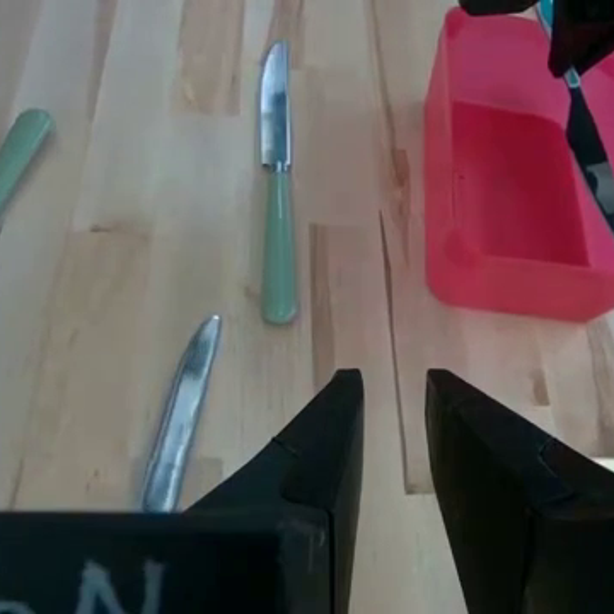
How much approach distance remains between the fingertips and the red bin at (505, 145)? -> 30.7 cm.
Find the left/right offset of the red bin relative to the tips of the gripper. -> 9.6 cm right.
